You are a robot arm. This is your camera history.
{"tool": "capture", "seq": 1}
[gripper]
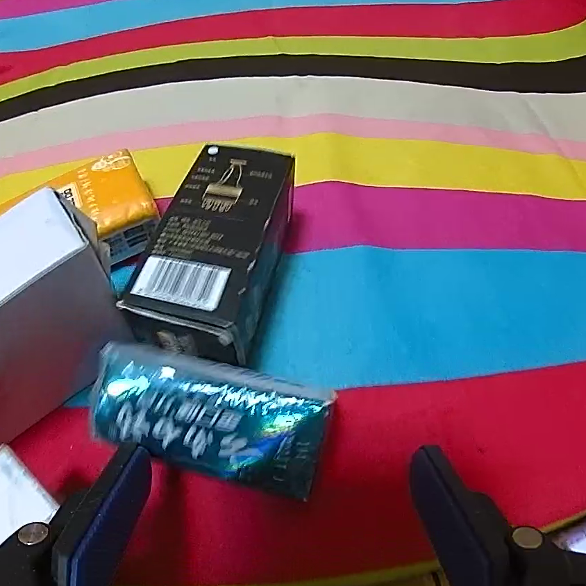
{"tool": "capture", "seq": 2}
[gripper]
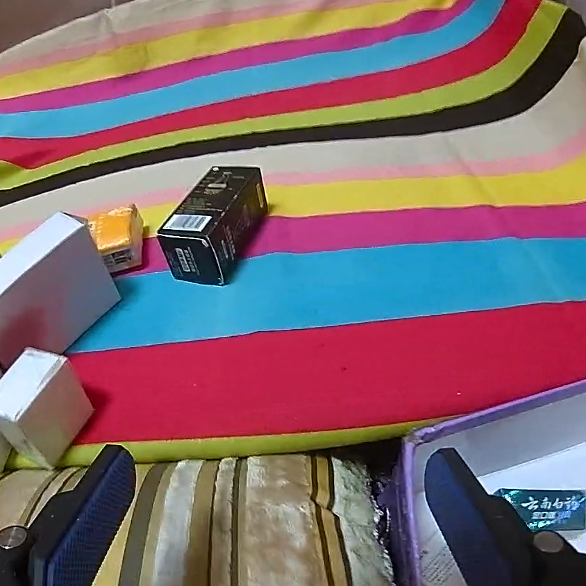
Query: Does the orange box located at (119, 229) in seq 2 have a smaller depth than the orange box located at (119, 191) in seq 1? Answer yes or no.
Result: no
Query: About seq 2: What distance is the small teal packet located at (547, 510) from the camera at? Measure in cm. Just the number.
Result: 22.0
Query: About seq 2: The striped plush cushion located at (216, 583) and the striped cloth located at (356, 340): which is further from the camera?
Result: striped cloth
